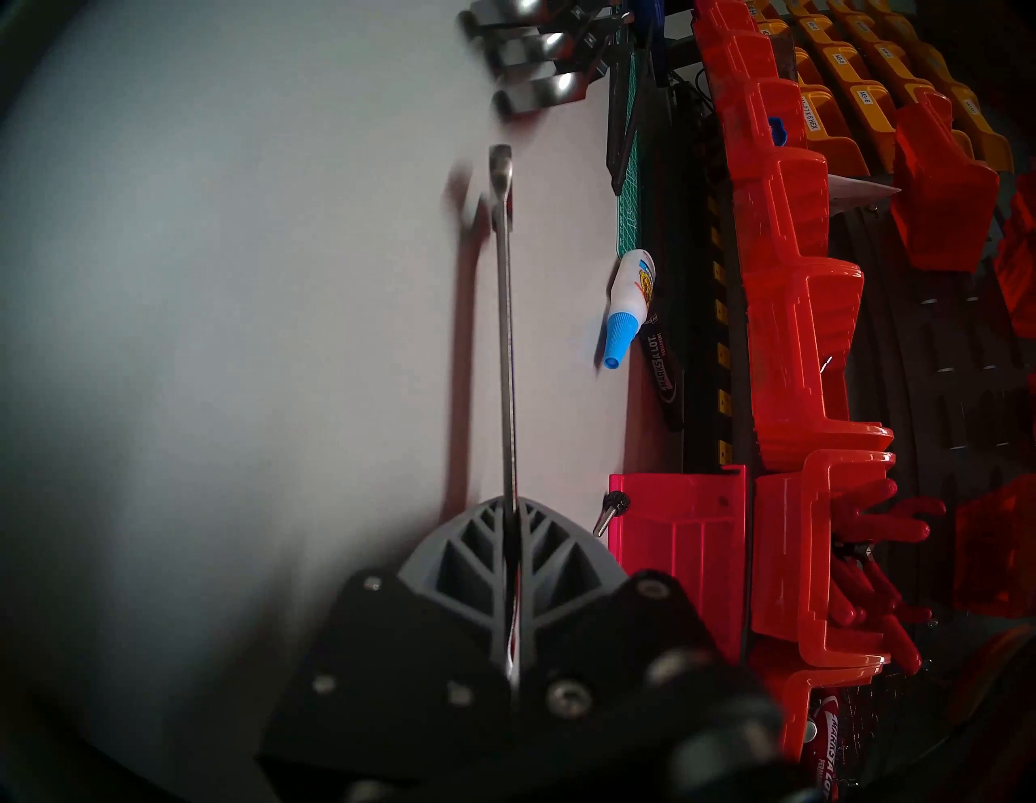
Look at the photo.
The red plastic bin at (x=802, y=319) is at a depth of 20.6 cm.
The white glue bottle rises 2.1 cm from the table.
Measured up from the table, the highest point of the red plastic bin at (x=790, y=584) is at 13.8 cm.
